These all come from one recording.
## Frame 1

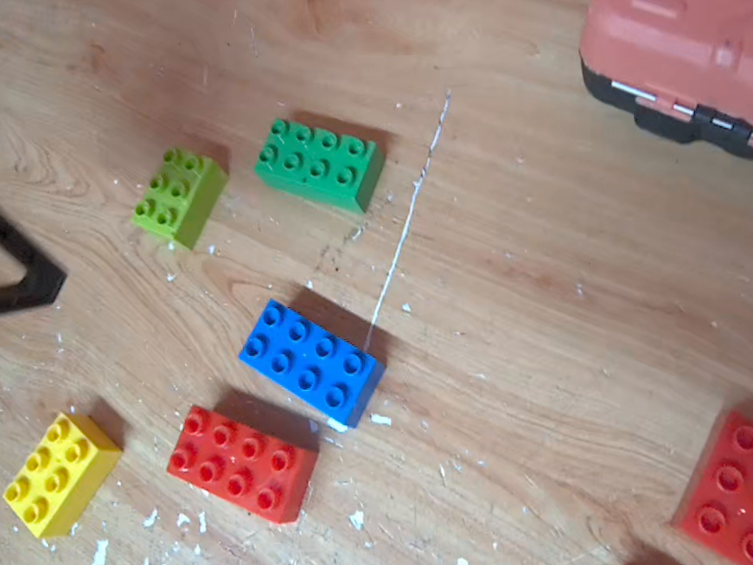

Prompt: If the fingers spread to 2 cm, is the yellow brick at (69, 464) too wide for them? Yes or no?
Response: Yes

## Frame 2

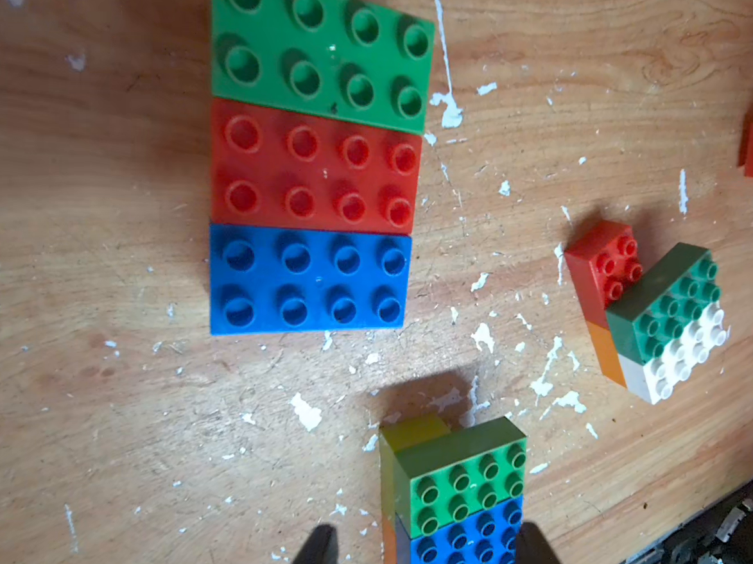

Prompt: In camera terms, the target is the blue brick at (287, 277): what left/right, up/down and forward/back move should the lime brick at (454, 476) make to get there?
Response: Left by 5.7 cm, up by 8.0 cm and back by 5.7 cm

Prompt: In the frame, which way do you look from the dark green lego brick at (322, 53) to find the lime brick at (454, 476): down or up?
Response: Down

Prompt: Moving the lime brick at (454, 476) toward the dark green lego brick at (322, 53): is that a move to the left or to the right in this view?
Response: Left

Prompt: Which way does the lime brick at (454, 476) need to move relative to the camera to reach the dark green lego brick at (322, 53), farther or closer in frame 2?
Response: Closer

